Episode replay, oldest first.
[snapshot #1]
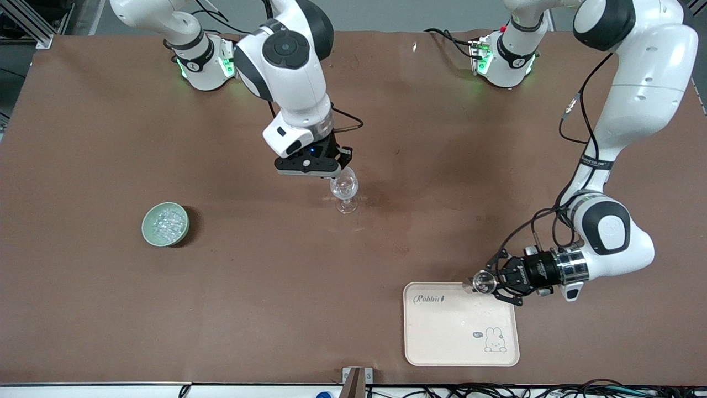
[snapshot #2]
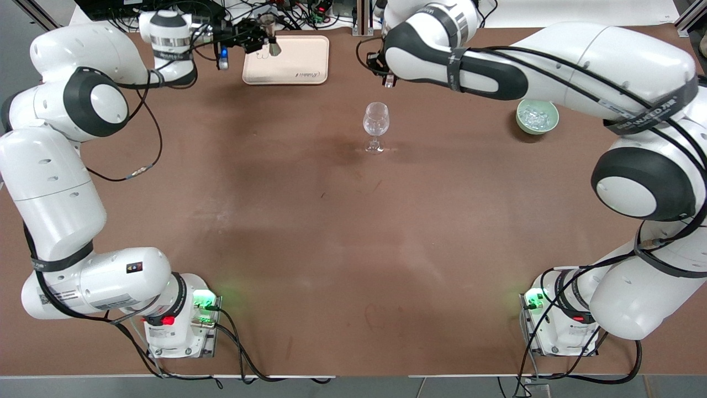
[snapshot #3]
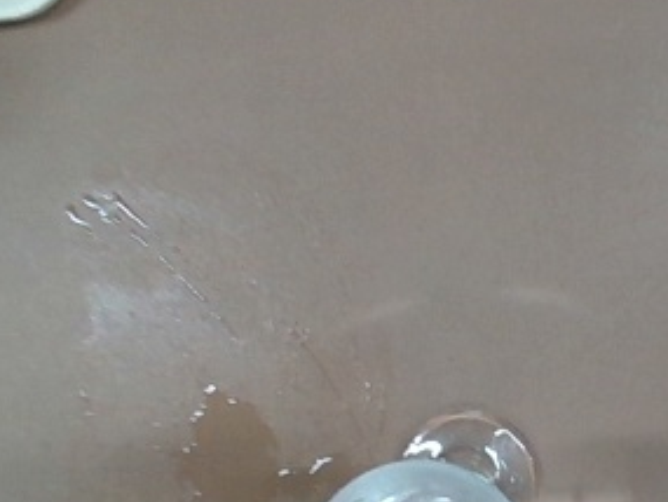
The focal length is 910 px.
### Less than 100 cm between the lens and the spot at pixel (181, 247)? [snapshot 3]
yes

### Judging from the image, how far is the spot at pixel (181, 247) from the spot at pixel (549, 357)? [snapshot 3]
It's about 18.6 cm.

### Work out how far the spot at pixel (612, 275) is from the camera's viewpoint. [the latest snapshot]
Depth: 40.6 cm.

